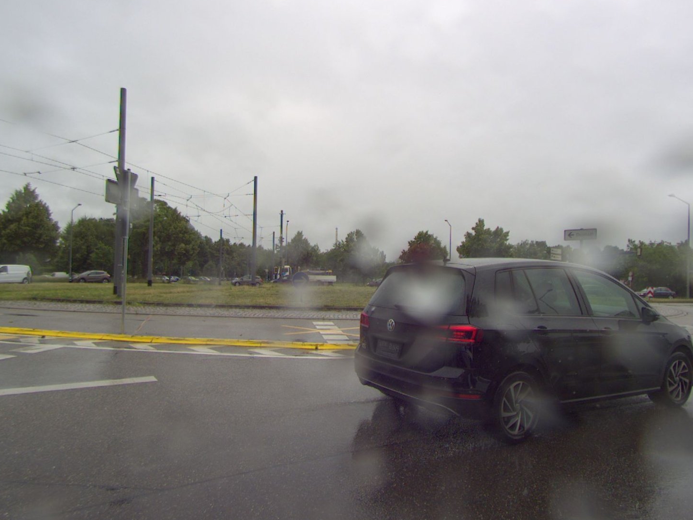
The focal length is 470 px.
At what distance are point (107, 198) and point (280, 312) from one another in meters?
7.69

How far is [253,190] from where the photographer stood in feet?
122

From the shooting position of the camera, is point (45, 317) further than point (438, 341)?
Yes

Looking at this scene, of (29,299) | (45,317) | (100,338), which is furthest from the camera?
(29,299)

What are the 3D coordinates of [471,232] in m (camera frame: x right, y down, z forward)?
(17.95, -3.78, 69.94)

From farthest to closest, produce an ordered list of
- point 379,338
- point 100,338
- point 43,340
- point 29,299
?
point 29,299 > point 100,338 > point 43,340 > point 379,338

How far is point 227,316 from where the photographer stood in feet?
38.9

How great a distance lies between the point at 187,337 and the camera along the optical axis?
8256 millimetres

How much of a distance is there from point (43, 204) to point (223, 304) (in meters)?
56.5

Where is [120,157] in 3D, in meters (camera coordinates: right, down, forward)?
(-9.70, -4.23, 19.56)

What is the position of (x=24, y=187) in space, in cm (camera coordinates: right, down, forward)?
(-4058, -886, 5636)

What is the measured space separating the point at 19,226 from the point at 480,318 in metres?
64.4

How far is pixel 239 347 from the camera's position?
8.06 metres

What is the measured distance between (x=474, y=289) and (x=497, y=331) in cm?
39

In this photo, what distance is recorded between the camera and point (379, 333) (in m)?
3.85

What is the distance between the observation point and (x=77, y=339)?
776 centimetres

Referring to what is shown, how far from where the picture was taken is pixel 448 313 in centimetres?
382

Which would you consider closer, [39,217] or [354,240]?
[39,217]

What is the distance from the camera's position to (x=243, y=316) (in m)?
12.0

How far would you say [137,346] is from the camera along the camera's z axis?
7.67 m

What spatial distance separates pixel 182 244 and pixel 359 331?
69.8m

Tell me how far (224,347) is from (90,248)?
2845 inches

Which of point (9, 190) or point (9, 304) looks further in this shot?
point (9, 190)
